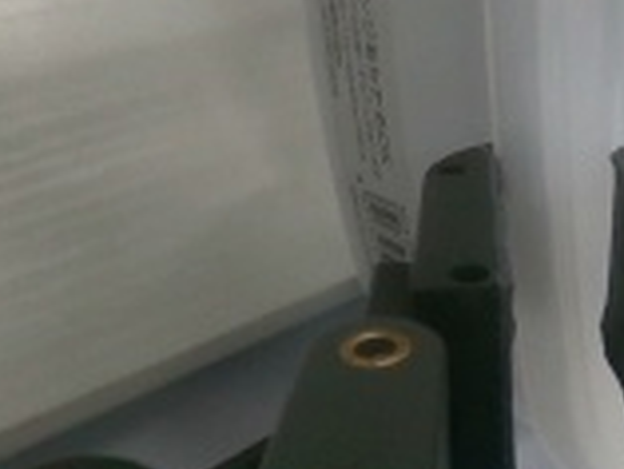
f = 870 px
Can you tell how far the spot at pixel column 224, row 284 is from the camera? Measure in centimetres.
16.4 cm
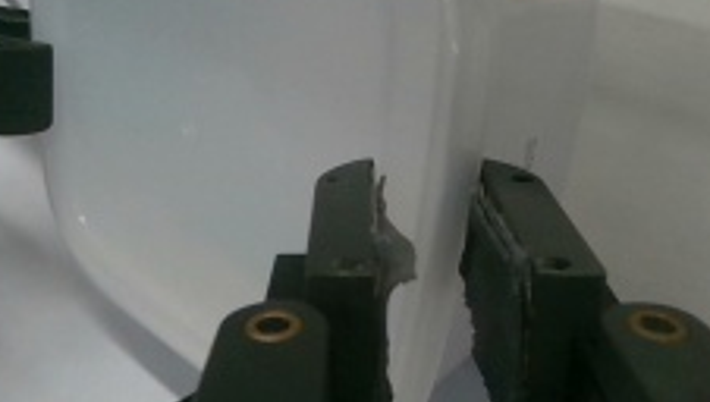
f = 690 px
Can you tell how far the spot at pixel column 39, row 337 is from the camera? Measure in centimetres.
22.8 cm
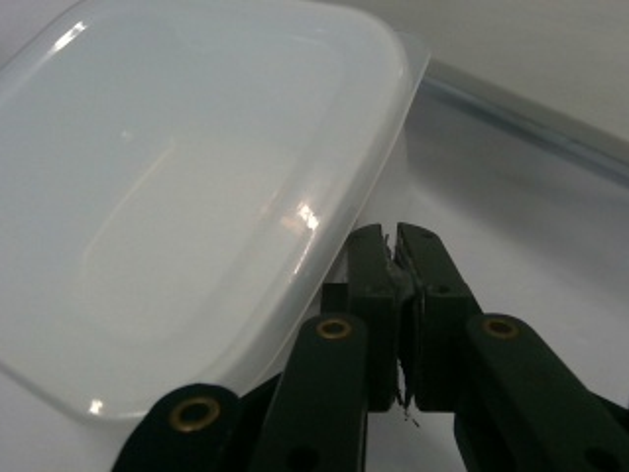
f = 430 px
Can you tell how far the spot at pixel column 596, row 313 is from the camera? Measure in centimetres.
12.0 cm
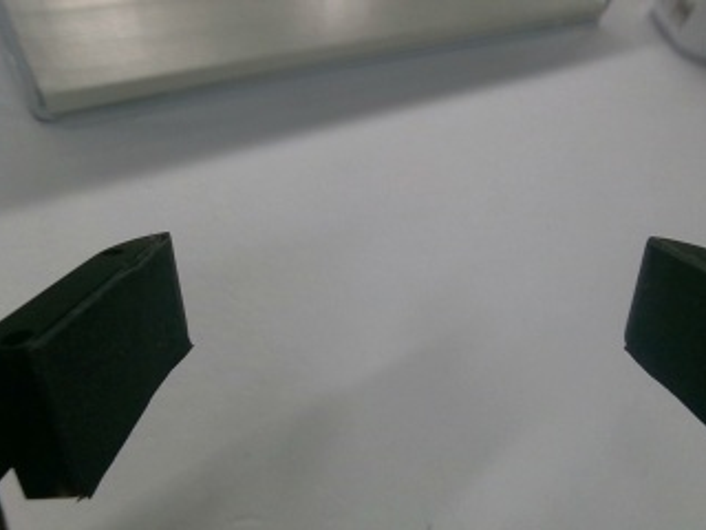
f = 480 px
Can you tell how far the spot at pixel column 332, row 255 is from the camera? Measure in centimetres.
18.6 cm
